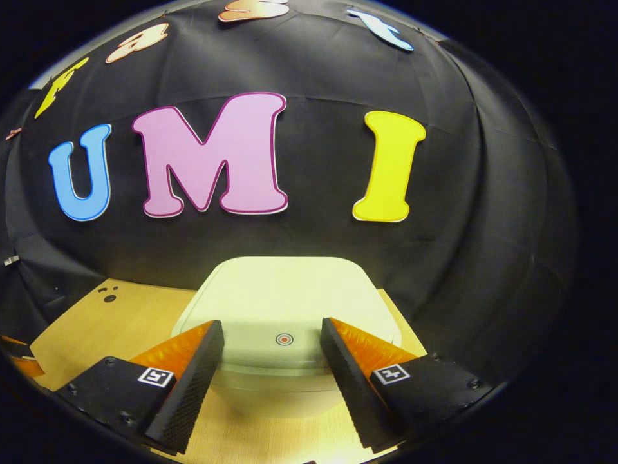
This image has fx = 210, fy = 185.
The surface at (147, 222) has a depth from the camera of 0.397 m.
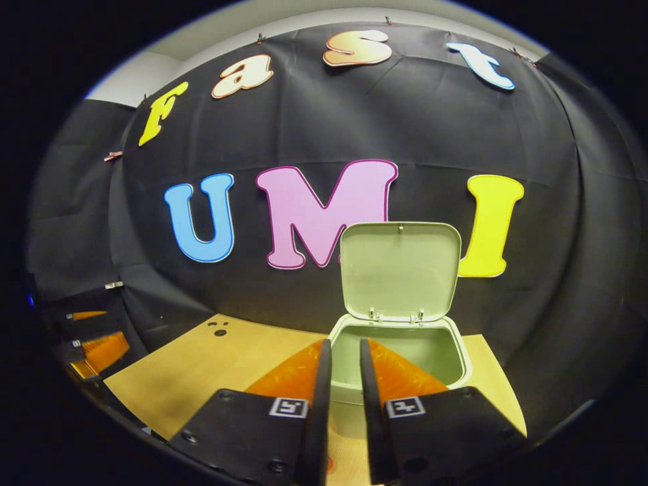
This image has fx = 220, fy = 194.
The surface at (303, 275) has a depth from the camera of 0.585 m.
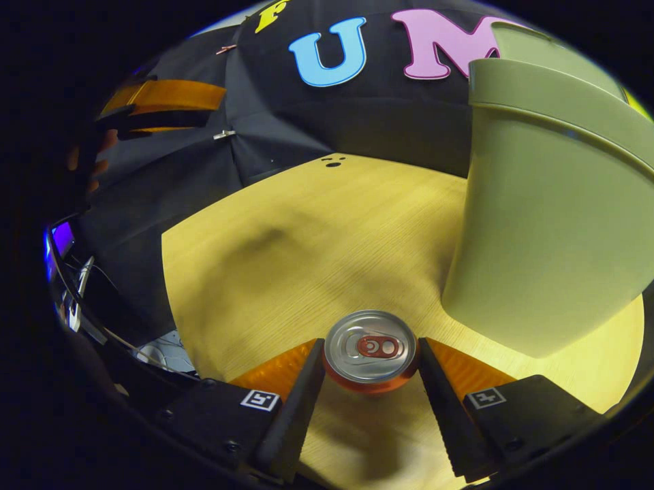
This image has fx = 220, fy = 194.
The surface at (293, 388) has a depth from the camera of 0.083 m.
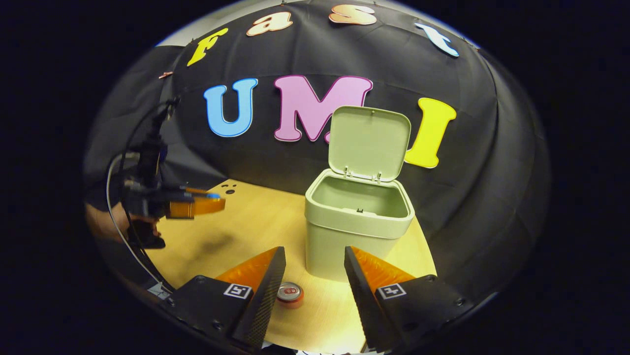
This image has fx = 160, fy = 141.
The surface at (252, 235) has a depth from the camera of 0.497 m.
